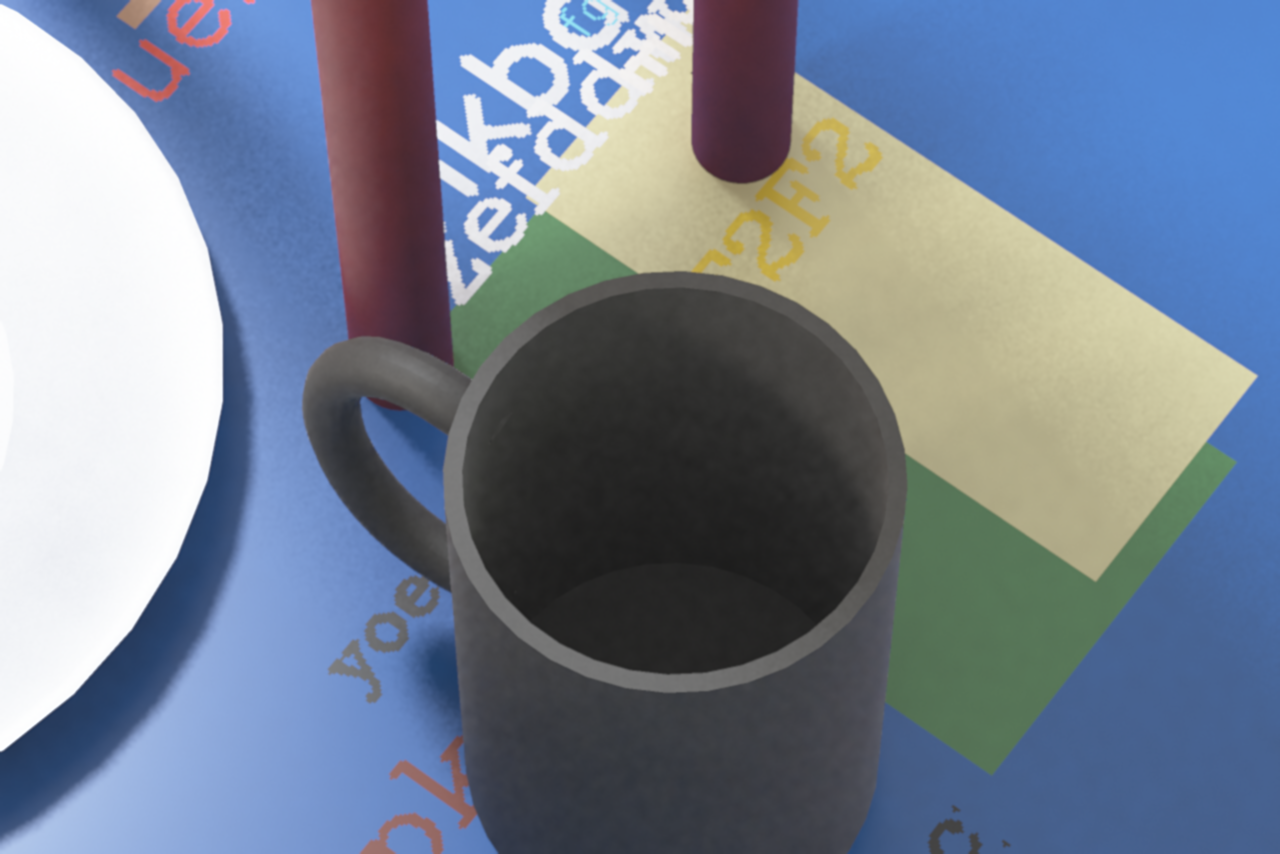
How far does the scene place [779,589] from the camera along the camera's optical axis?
97.0cm

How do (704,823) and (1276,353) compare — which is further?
(1276,353)

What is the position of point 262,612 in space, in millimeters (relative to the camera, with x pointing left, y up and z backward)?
(68, -33, -975)

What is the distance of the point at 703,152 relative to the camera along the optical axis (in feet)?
3.307

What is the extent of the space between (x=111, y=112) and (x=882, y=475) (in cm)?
19.8

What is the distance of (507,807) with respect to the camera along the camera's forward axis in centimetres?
92.6

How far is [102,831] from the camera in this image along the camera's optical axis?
0.957 metres

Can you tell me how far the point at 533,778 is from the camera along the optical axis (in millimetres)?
901

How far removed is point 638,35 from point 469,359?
0.075 metres

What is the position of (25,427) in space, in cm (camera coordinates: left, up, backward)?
(11.1, 0.0, -98.5)

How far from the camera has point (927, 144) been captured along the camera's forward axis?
1.016m

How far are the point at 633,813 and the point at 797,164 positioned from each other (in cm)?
16.7

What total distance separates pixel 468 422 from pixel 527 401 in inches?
1.06

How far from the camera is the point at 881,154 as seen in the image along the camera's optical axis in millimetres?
1015

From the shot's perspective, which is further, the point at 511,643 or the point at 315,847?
the point at 315,847

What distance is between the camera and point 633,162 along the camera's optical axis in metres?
1.014
